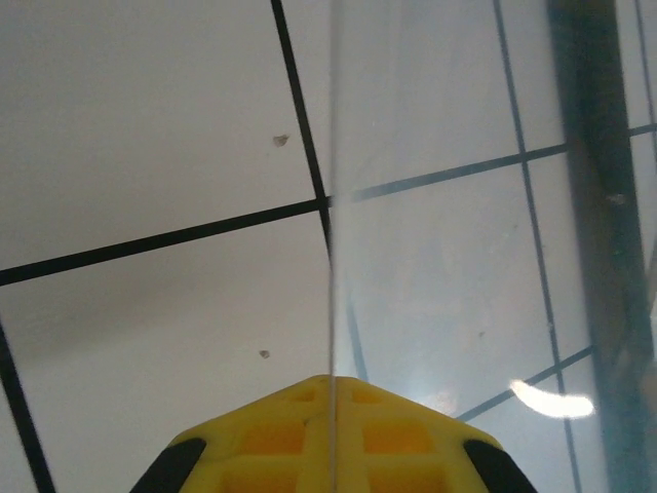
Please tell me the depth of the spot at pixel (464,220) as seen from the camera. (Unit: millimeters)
The depth is 167 mm.
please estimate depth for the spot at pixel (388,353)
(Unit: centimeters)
Roughly 15.4 cm from the viewpoint.
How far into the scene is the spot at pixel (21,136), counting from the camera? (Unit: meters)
Maybe 0.107 m.
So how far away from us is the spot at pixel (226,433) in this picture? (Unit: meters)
It's roughly 0.066 m from the lens.
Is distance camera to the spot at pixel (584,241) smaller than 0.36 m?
yep
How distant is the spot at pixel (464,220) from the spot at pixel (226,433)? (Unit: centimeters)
They're about 13.1 cm apart.
